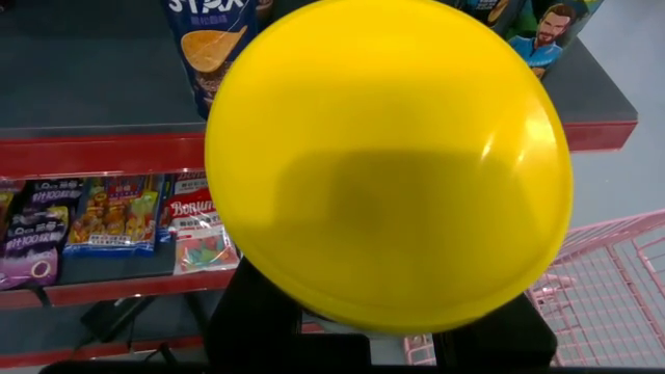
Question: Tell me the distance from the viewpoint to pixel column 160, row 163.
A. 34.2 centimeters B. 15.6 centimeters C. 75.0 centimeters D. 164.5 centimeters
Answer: A

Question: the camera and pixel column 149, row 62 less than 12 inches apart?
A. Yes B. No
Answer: B

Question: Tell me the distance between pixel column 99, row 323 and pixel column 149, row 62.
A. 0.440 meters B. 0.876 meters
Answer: B

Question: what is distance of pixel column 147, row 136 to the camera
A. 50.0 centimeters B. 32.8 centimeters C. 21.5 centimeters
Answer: B

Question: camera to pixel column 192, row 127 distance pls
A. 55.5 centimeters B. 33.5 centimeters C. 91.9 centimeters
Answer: B

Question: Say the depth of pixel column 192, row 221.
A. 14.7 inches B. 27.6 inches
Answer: B

